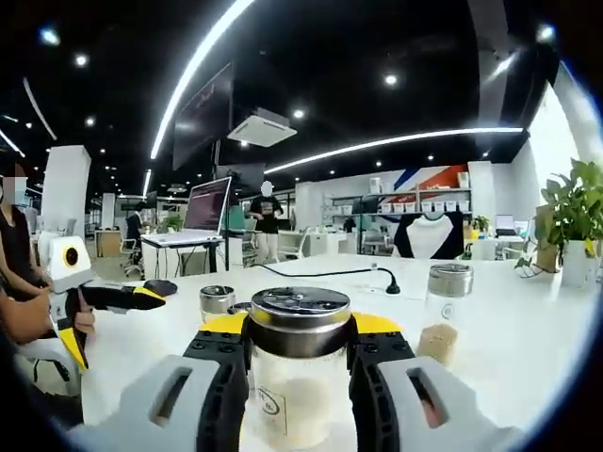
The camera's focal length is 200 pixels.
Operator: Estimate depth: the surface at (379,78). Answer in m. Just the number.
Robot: 2.1
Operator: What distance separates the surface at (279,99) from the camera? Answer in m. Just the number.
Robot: 2.7
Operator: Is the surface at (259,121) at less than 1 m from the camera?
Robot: Nope
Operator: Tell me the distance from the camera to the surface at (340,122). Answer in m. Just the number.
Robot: 3.4
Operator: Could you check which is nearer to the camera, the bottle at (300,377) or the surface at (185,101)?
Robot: bottle at (300,377)
